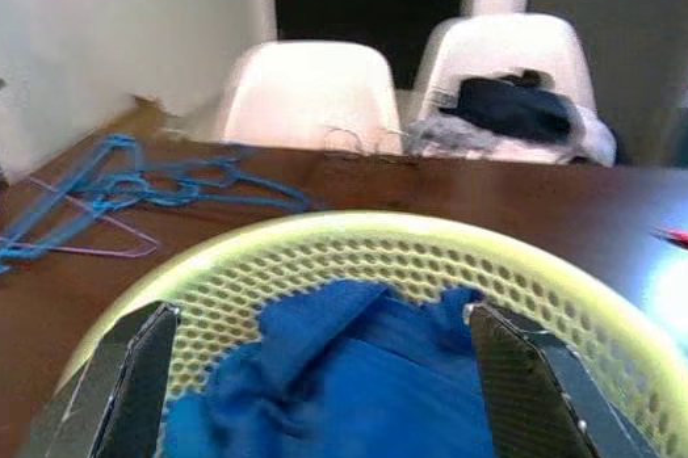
Input: What is the longest dimension of the dark garment seen at column 499, row 106?
Output: approx. 19.4 centimetres
Input: narrower than 10 centimetres, the dark garment seen at column 499, row 106?
Output: yep
Input: Compare the blue cloth with the pale green basket: which one is closer to the camera?
Output: the blue cloth
